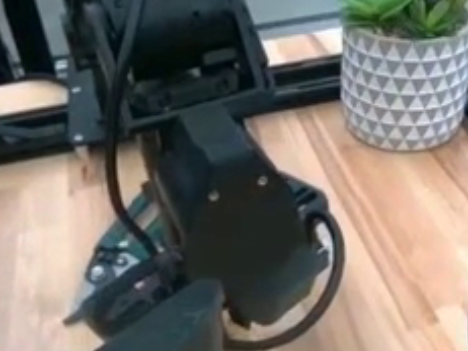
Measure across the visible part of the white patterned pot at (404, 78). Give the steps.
True size: about 12.6 cm
Opposite edges: (341, 86), (466, 86)
Apparent size = 466 - 341 = 125 px
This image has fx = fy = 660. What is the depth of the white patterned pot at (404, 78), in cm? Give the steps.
Distance from the camera = focal length * true size / apparent size = 660 * 12.6 / 125 = 66.5 cm
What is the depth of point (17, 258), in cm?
58.7
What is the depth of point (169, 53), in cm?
33.6
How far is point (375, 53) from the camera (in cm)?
62.5
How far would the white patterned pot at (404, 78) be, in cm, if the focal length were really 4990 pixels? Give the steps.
Distance from the camera = focal length * true size / apparent size = 4990 * 12.6 / 125 = 503.0 cm
